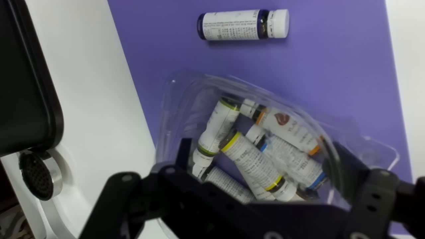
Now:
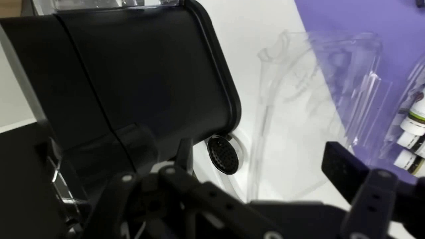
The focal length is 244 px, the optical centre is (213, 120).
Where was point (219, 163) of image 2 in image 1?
[35, 185]
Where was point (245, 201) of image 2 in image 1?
[72, 231]
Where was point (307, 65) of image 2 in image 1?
[123, 79]
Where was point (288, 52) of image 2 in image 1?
[105, 61]
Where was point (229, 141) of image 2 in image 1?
[45, 160]
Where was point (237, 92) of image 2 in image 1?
[58, 99]
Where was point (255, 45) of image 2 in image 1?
[74, 47]
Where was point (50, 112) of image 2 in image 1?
out of view
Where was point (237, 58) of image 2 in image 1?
[56, 59]
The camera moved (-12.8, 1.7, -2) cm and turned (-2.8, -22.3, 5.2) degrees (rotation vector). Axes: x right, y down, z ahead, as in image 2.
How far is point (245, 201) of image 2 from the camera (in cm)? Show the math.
Match in image 1: (72, 231)
Lens distortion: small
Without the rotation = (72, 231) rotated by (2.8, 22.3, -5.2) degrees = (190, 211)
Disparity in x = 190 - 245 = -55 px
Pixels from centre = 190 - 213 = -23 px
Depth = (focal length * move right - pixels from centre * move ahead) / disparity = (244 * (-12.8) - (-23) * (-2)) / (-55) = (-3123.2 - 46) / (-55) = -3169.2 / (-55) = 57.6 cm
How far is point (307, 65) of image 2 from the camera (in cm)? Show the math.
Match in image 1: (123, 79)
Lens distortion: small
Without the rotation = (123, 79) rotated by (2.8, 22.3, -5.2) degrees = (218, 73)
Disparity in x = 218 - 307 = -89 px
Pixels from centre = 218 - 213 = 5 px
Depth = (focal length * move right - pixels from centre * move ahead) / disparity = (244 * (-12.8) - 5 * (-2)) / (-89) = (-3123.2 - (-10)) / (-89) = -3113.2 / (-89) = 35.0 cm
